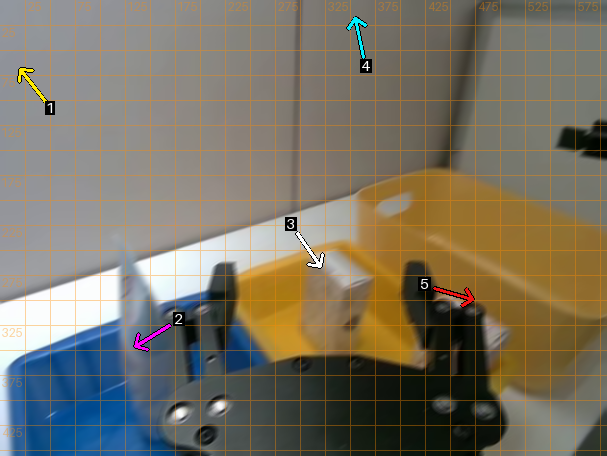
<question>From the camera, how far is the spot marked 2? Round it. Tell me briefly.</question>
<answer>The spot marked 2 sits about 27 cm away.</answer>
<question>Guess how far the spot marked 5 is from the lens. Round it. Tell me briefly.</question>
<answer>Somewhere near 41 cm.</answer>
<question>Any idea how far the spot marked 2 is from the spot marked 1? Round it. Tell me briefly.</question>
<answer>About 28 cm.</answer>
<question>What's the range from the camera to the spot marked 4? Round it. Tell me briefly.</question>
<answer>57 cm from the camera.</answer>
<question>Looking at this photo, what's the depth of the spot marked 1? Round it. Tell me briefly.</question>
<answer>35 cm from the camera.</answer>
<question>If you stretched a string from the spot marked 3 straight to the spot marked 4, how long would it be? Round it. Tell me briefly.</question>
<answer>I'd say 40 cm.</answer>
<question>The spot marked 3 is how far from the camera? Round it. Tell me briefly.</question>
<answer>I'd say 39 cm.</answer>
